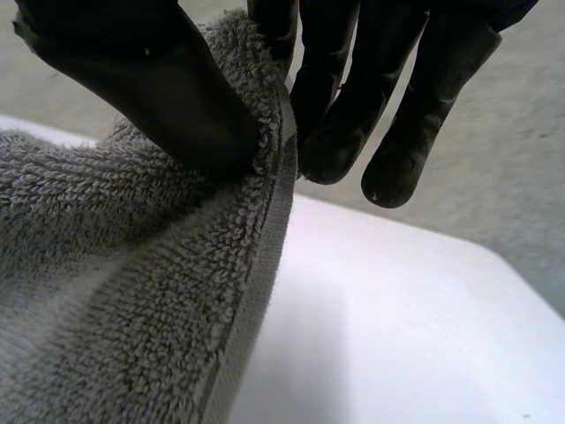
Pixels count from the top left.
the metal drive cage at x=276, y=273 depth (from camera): not visible
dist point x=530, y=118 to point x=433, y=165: 162mm
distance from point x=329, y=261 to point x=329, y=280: 46mm
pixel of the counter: x=397, y=319
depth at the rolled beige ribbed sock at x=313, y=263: no rolled beige ribbed sock in this image
